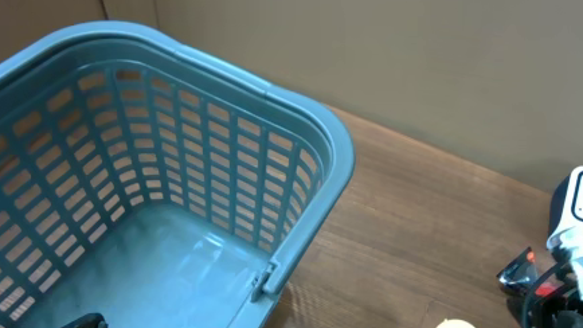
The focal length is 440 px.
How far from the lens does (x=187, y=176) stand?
542 millimetres

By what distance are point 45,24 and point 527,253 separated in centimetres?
76.1

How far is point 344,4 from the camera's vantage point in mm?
670

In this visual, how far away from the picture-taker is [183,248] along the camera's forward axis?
56.8 cm

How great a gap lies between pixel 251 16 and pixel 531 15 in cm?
44.4

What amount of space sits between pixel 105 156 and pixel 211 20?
403 millimetres

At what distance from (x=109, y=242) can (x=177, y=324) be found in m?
0.14

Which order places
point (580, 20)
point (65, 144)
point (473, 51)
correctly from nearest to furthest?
1. point (65, 144)
2. point (580, 20)
3. point (473, 51)

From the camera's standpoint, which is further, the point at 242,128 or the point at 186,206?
the point at 186,206

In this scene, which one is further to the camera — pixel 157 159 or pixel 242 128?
pixel 157 159

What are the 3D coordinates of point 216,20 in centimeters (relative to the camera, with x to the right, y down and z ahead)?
(-13.2, -25.8, 81.3)

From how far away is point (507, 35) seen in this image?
1.912 feet

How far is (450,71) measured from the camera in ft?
2.16

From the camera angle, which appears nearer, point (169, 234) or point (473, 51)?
point (169, 234)

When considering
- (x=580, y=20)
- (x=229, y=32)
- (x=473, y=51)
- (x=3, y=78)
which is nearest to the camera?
(x=3, y=78)

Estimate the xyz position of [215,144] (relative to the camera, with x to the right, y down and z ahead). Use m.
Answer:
(-0.082, -0.021, 0.488)

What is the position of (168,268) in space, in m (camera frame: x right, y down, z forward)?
(-0.151, 0.129, 0.550)

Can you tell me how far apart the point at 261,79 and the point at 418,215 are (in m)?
0.38

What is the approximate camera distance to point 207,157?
496 mm

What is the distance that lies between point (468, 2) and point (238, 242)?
1.460 ft

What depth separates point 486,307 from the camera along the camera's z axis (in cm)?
56.6

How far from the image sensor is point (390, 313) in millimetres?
556

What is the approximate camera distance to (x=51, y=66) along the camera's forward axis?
1.352 ft
